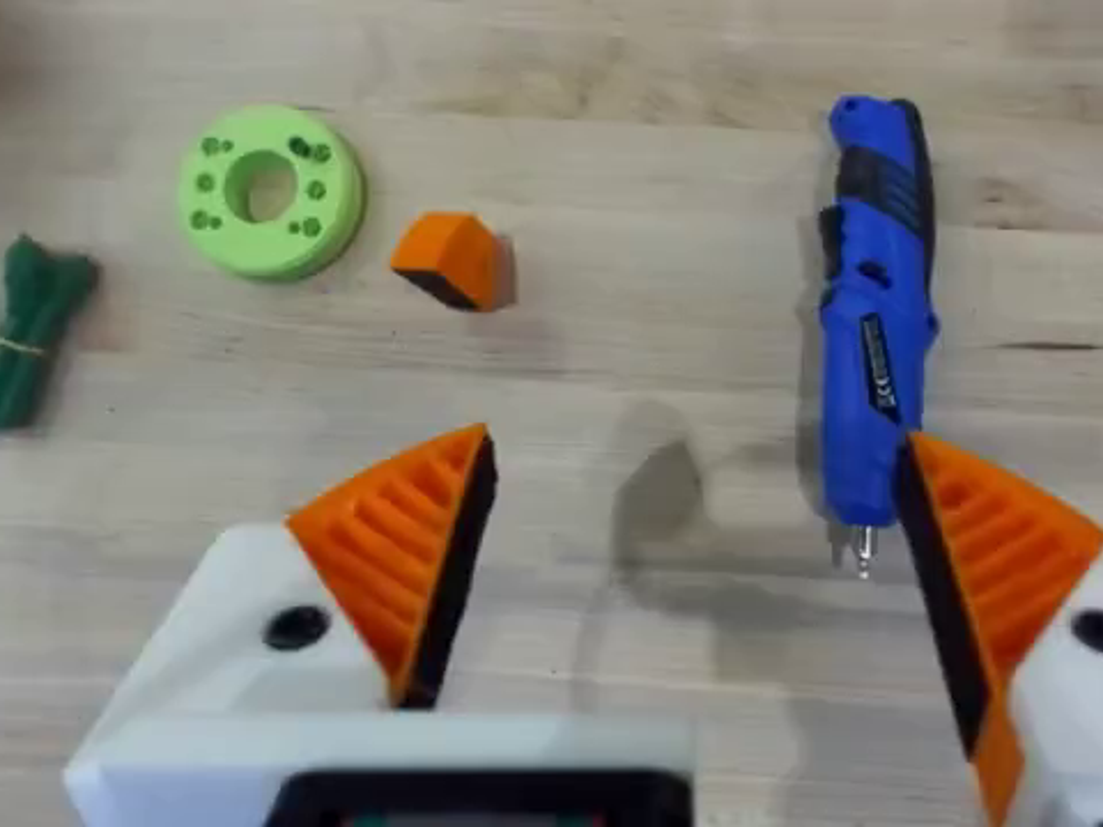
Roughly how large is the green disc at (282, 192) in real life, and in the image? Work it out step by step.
Actual size ≈ 9.0 cm
Edge pixels: (180, 192), (364, 192)
Size in pixels = 364 - 180 = 184 px
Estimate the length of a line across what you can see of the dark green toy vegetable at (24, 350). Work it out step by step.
Actual size ≈ 8.9 cm
Edge pixels: (1, 427), (54, 256)
Size in pixels = sqrt((54 - 1)^2 + (427 - 256)^2) = 179 px
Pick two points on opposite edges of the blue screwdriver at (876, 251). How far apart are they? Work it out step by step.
Actual size ≈ 20.0 cm
Edge pixels: (875, 99), (880, 526)
Size in pixels = sqrt((880 - 875)^2 + (526 - 99)^2) = 427 px
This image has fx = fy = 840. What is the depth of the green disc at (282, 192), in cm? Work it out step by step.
Depth = focal length * actual size / size in pixels = 840 * 9.0 / 184 = 41.1 cm
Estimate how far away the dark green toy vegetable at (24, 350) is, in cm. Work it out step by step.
Depth = focal length * actual size / size in pixels = 840 * 8.9 / 179 = 41.8 cm
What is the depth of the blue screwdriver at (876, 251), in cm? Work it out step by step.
Depth = focal length * actual size / size in pixels = 840 * 20.0 / 427 = 39.3 cm
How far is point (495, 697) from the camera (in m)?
0.41
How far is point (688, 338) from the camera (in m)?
0.42
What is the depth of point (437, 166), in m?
0.44
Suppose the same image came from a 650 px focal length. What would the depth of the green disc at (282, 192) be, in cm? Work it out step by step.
Depth = focal length * actual size / size in pixels = 650 * 9.0 / 184 = 31.8 cm
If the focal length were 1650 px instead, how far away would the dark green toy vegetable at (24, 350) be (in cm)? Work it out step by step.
Depth = focal length * actual size / size in pixels = 1650 * 8.9 / 179 = 82.0 cm
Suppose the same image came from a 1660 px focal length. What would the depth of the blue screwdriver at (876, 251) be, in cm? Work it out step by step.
Depth = focal length * actual size / size in pixels = 1660 * 20.0 / 427 = 77.8 cm
